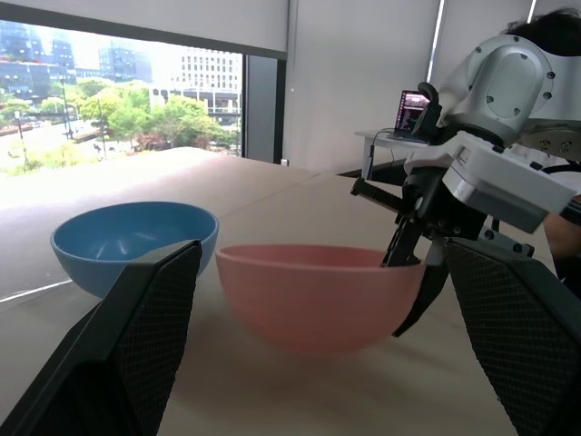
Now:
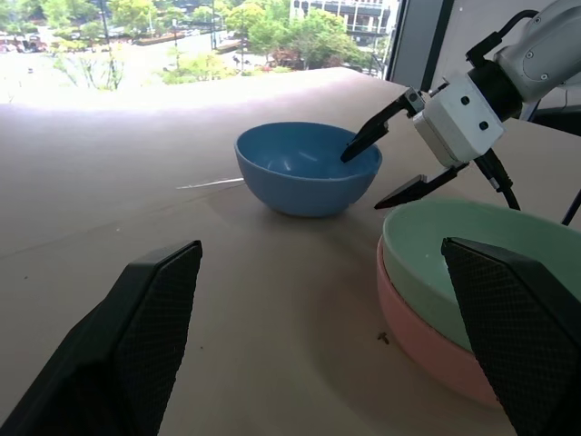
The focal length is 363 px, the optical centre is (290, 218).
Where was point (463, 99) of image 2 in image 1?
moved
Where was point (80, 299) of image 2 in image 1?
out of view
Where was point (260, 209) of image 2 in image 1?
[89, 306]
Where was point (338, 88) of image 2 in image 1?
[193, 165]
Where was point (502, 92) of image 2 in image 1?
moved
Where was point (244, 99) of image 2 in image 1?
[88, 186]
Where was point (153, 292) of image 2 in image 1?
on the gripper
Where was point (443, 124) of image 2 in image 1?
moved
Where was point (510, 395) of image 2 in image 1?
on the gripper
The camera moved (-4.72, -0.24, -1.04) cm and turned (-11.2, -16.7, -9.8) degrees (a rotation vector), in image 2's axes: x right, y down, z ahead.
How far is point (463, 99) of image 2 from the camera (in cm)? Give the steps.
In image 1: it moved, so can't triangulate
Estimated depth ~ 23.8 cm
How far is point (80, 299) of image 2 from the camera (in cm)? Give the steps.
In image 1: out of view, so can't triangulate
Estimated depth ~ 23.5 cm
